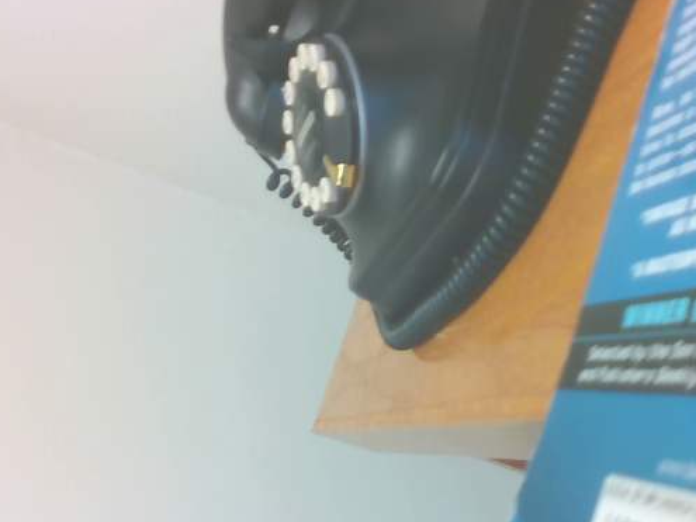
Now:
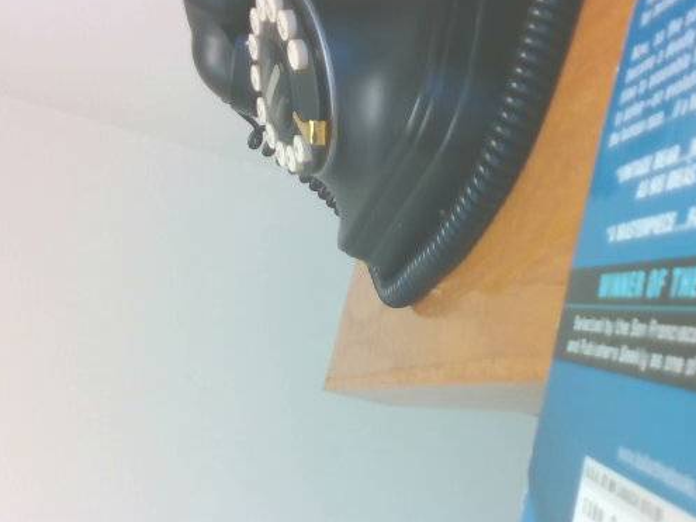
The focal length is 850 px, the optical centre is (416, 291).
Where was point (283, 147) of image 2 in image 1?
[308, 187]
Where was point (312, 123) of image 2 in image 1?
[342, 166]
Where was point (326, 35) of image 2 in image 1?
[363, 87]
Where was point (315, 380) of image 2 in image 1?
[295, 431]
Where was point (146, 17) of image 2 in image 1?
[168, 62]
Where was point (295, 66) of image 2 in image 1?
[331, 113]
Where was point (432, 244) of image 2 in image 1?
[443, 288]
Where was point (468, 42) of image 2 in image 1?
[495, 104]
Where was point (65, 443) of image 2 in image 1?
[36, 474]
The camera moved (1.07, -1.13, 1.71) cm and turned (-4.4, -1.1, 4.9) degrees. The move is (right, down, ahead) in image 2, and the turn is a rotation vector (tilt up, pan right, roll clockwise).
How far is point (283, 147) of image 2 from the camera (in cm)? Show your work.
Match in image 1: (308, 187)
Lens distortion: small
Corrected for the turn = (308, 187) rotated by (4.4, 1.1, -4.9) degrees = (312, 129)
Shift in x = 312 - 283 = 29 px
Pixels from centre = 312 - 416 = -104 px
Depth = (focal length * move right - pixels from centre * move ahead) / shift = (850 * 1.07 - (-104) * 1.71) / 29 = (909.5 - (-177.84)) / 29 = 1087.34 / 29 = 37.5 cm
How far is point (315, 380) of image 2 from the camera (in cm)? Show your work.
Match in image 1: (295, 431)
Lens distortion: small
Corrected for the turn = (295, 431) rotated by (4.4, 1.1, -4.9) degrees = (322, 373)
Shift in x = 322 - 315 = 7 px, too small to triangulate
Estimated depth ~ 166.0 cm
